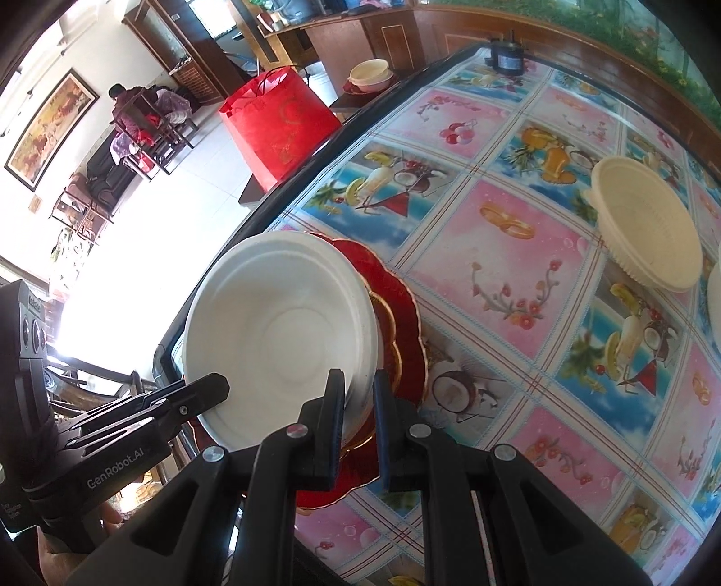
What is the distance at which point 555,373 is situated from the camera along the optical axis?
0.526ft

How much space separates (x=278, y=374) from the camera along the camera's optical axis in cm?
17.6

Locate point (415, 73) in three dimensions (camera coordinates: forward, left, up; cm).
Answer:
(32.7, -9.3, 37.6)

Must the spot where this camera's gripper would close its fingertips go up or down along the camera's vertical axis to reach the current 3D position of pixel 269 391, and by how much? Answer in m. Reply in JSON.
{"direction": "down", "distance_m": 0.021}

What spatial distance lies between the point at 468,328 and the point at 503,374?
43mm

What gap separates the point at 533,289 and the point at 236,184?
1.854m

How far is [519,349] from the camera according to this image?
175 millimetres

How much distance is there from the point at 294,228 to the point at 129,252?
2.591 metres

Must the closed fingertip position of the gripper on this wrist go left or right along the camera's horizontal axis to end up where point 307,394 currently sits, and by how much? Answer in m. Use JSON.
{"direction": "left", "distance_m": 0.032}

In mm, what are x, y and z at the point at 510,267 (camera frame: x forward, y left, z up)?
(196, -122, 30)

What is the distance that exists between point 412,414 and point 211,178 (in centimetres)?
223.5

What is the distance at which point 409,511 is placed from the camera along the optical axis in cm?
15.6

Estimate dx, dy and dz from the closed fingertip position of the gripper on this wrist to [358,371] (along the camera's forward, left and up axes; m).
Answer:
(-0.012, 0.001, 0.008)

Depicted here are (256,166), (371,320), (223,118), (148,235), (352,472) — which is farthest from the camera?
(148,235)

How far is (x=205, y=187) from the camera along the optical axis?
171.6 cm

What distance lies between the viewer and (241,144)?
50.6 cm

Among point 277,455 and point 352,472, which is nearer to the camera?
point 277,455

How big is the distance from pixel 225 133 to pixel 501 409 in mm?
2809

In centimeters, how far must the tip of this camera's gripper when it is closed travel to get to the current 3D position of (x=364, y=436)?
4.2

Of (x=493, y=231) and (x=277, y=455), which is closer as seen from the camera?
(x=277, y=455)

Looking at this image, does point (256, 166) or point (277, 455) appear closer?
point (277, 455)

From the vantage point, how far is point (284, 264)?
0.162m

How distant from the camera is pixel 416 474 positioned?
0.067 metres

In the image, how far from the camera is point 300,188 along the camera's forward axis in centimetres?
29.4

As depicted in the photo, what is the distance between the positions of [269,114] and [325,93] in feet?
4.260

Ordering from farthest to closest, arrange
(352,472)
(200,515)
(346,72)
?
(346,72), (352,472), (200,515)

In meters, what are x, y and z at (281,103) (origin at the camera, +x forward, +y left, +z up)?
(0.437, 0.153, 0.405)
